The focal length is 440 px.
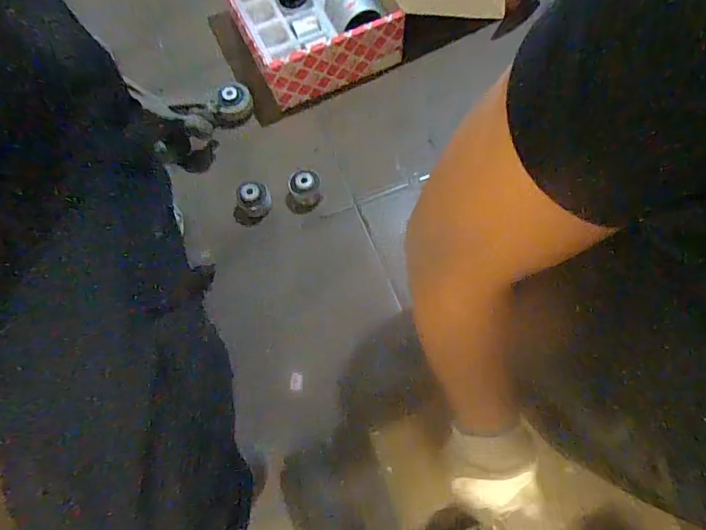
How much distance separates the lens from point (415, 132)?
812 mm

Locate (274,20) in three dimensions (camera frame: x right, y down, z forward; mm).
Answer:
(-124, -388, 715)

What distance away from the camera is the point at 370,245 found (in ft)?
2.073

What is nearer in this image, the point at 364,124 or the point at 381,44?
the point at 381,44

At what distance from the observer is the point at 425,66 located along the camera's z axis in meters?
0.740

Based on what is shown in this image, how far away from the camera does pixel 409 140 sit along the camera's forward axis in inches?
32.30

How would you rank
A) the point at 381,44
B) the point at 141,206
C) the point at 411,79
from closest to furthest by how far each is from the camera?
the point at 141,206 < the point at 381,44 < the point at 411,79

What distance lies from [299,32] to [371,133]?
0.649 ft

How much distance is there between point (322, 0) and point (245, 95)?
0.192 meters

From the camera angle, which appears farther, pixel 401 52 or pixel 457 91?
pixel 457 91

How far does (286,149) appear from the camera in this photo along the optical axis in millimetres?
761

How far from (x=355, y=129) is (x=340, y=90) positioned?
7.5 cm

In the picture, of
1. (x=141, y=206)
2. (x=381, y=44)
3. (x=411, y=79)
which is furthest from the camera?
(x=411, y=79)

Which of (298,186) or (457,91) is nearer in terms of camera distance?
(298,186)

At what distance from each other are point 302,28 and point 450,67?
9.84 inches

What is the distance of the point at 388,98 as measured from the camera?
0.764m

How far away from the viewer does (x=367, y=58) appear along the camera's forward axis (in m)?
0.692

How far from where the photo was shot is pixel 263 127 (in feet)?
2.386

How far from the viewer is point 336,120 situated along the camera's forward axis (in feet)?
2.512

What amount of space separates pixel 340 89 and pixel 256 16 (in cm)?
17.0

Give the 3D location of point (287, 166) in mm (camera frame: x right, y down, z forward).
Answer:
(-112, -170, 773)

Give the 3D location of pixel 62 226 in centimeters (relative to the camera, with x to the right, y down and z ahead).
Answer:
(-36.3, -4.8, 57.0)

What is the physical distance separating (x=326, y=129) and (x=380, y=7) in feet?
0.664
